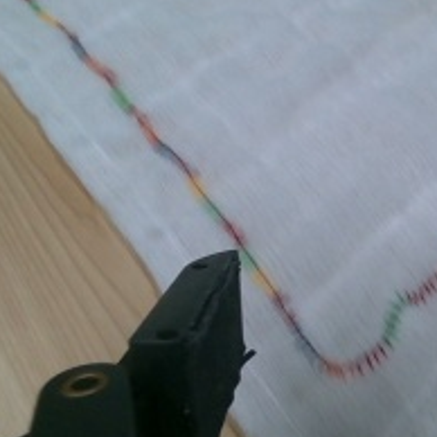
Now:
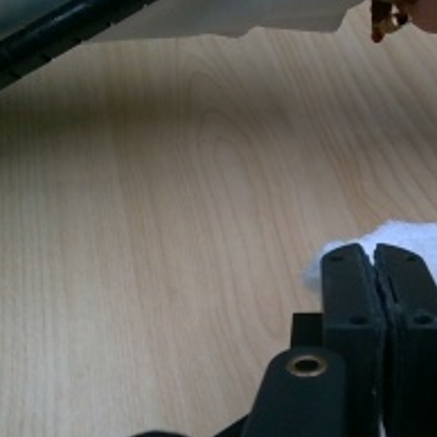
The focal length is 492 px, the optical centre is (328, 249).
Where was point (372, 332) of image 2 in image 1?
on the gripper
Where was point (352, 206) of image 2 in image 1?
out of view
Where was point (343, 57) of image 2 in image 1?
out of view
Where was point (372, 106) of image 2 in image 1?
out of view
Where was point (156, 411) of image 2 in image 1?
out of view
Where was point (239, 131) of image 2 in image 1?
out of view
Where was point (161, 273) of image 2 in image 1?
out of view
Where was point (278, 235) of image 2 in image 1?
out of view
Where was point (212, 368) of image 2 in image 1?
out of view
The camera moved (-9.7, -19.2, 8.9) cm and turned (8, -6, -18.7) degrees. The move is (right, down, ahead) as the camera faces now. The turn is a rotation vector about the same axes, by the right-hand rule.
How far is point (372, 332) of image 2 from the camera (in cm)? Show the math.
In image 1: it moves with the camera, so can't triangulate
Depth by eye ~ 7.8 cm
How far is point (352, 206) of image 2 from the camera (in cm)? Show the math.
In image 1: out of view, so can't triangulate
Depth by eye ~ 21.8 cm
